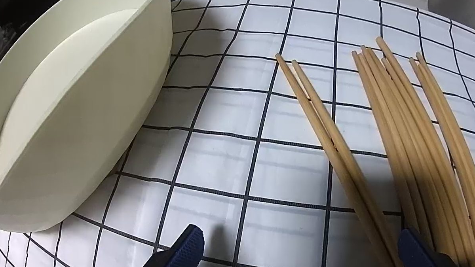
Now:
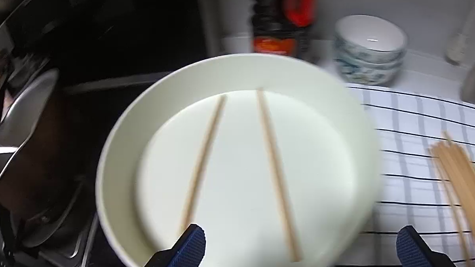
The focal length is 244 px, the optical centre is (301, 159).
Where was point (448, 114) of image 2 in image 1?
[393, 19]
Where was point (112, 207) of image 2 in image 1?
out of view
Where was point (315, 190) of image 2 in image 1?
hidden
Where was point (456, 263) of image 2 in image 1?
out of view
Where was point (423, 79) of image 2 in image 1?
out of view
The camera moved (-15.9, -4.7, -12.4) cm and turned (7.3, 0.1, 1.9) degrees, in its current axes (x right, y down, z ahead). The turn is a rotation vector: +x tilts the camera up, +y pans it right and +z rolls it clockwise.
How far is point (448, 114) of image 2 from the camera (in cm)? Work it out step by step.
In image 1: (393, 19)
Lens distortion: too large to triangulate
Depth ≈ 36.2 cm
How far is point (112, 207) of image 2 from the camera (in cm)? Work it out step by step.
In image 1: out of view, so can't triangulate
Depth ≈ 18.1 cm
